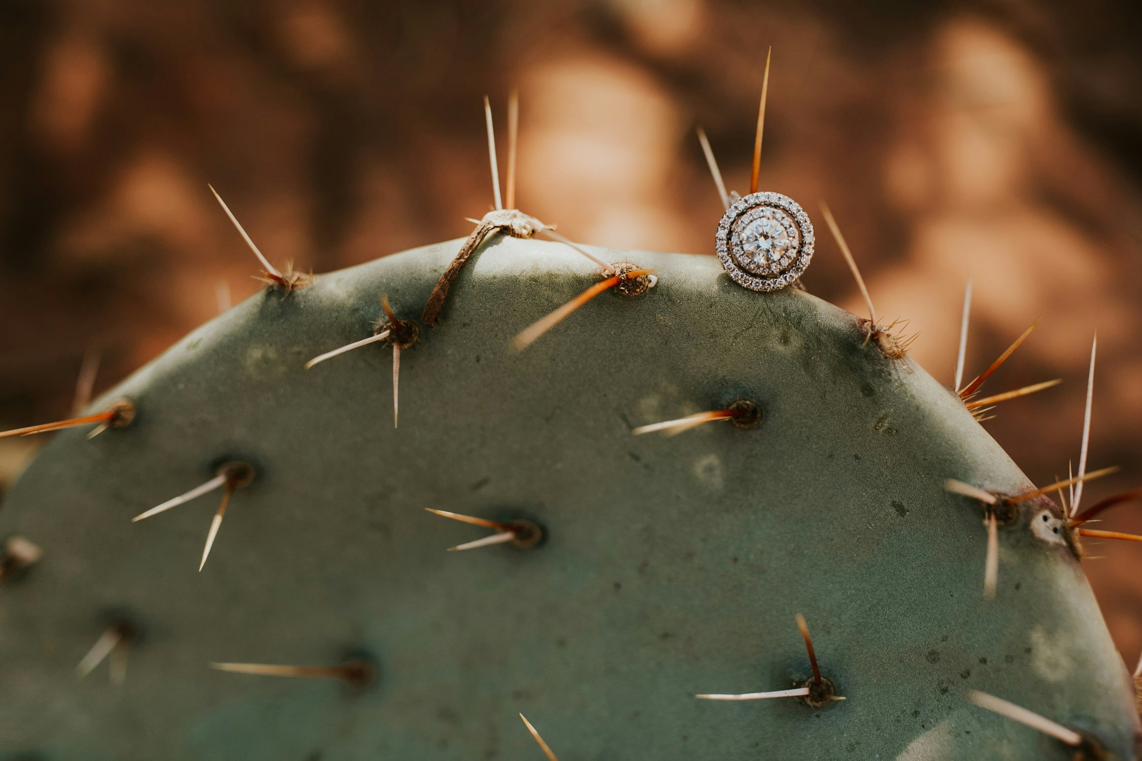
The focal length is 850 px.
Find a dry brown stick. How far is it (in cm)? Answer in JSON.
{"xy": [455, 272], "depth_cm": 10.4}
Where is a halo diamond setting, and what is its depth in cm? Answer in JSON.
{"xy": [765, 241], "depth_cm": 9.7}
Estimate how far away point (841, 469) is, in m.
0.103
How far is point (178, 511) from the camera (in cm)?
12.9
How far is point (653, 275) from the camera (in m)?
0.102
